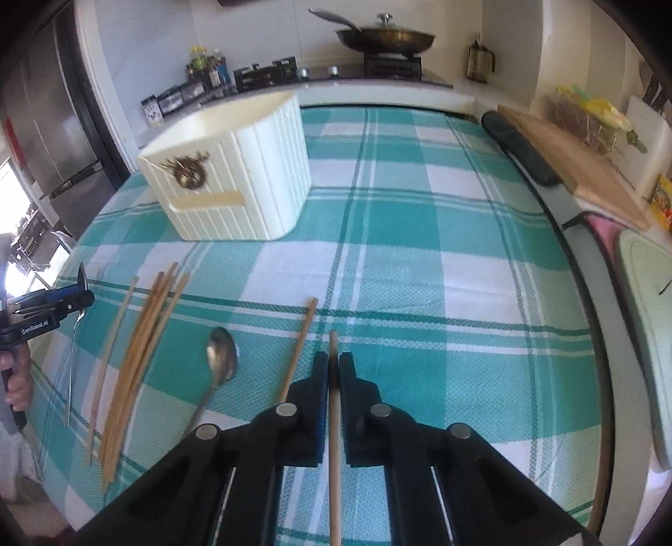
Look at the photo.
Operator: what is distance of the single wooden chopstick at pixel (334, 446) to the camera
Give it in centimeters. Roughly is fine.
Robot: 11 centimeters.
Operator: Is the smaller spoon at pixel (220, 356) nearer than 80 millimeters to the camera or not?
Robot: No.
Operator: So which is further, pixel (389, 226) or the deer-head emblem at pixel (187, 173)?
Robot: Pixel (389, 226).
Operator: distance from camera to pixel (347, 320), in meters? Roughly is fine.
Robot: 0.20 meters.
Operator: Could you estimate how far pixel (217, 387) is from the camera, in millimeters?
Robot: 177 millimeters.
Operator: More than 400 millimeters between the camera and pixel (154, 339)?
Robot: No.
